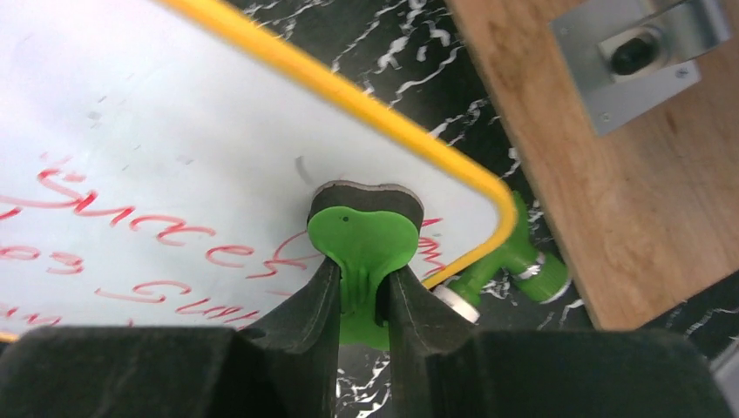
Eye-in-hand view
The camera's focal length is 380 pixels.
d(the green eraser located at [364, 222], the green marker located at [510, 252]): 20.8 cm
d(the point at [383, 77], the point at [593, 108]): 16.9 cm
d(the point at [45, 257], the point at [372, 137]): 15.7 cm
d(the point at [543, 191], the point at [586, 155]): 4.5 cm
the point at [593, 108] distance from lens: 29.9 cm
